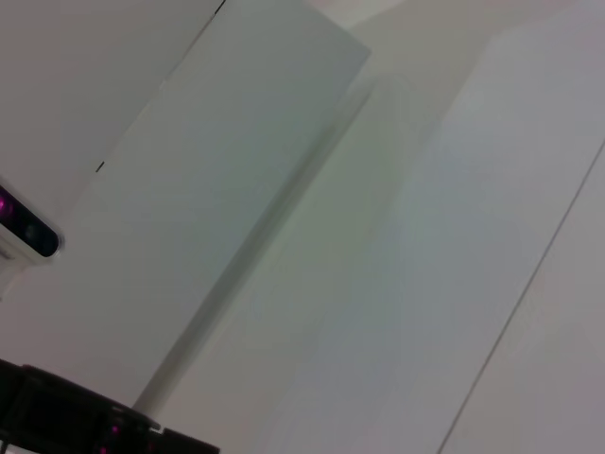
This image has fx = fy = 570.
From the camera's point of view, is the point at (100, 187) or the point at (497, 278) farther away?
the point at (100, 187)
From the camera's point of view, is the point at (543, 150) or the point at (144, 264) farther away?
the point at (144, 264)
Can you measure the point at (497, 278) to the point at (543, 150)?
18.0 cm
